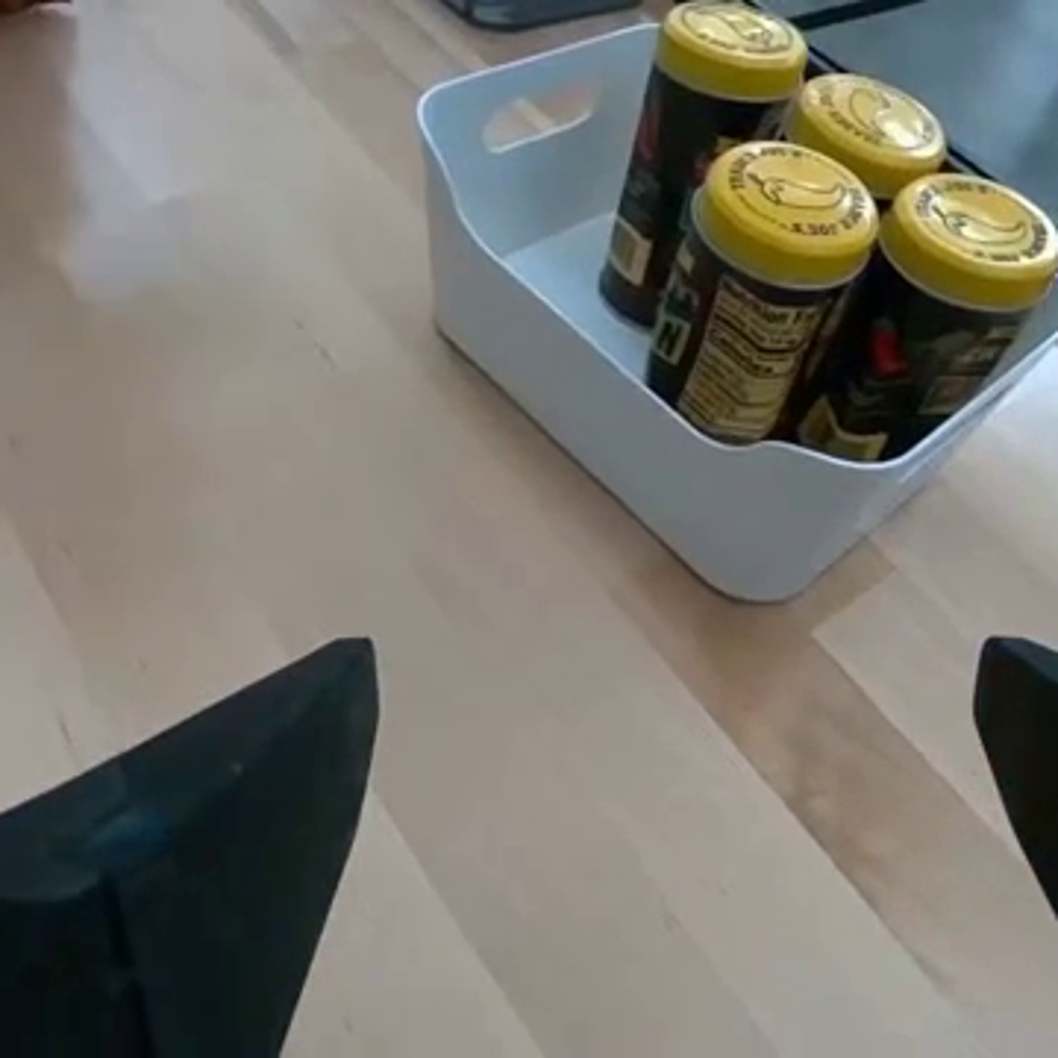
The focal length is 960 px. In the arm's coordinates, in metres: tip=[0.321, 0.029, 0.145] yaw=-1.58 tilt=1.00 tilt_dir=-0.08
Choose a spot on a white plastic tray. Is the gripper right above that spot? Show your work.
White plastic tray: pixel (762, 509)
Going straight down, the gripper lands at: (562, 981)
Error right in the picture ~ 0.050 m
Error up in the picture ~ 0.114 m
Picture right, in the arm's axes = (cos(yaw), sin(yaw)) = (cos(-1.58), sin(-1.58)) = (-0.009, -1.000)
Picture up, in the arm's axes = (-sin(yaw), cos(yaw)) = (1.000, -0.009)
Move = error right * picture right + error up * picture up = 0.050 * (-0.009, -1.000) + 0.114 * (1.000, -0.009) = (0.114, -0.051) m
Target = tip + move = (0.321, 0.029) + (0.114, -0.051) = (0.435, -0.022) m
Distance to move = sqrt(0.114**2 + (-0.051)**2) = 0.125 m
Lined up (within 0.02 m)? 0.125 >= 0.02, so no
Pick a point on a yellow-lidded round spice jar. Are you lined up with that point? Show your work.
Yellow-lidded round spice jar: pixel (959, 277)
Going straight down, the gripper lands at: (562, 981)
Error right in the picture ~ 0.094 m
Error up in the picture ~ 0.155 m
Picture right, in the arm's axes = (cos(yaw), sin(yaw)) = (cos(-1.58), sin(-1.58)) = (-0.009, -1.000)
Picture up, in the arm's axes = (-sin(yaw), cos(yaw)) = (1.000, -0.009)
Move = error right * picture right + error up * picture up = 0.094 * (-0.009, -1.000) + 0.155 * (1.000, -0.009) = (0.154, -0.095) m
Target = tip + move = (0.321, 0.029) + (0.154, -0.095) = (0.475, -0.066) m
Distance to move = sqrt(0.154**2 + (-0.095)**2) = 0.181 m
Lined up (within 0.02 m)? 0.181 >= 0.02, so no
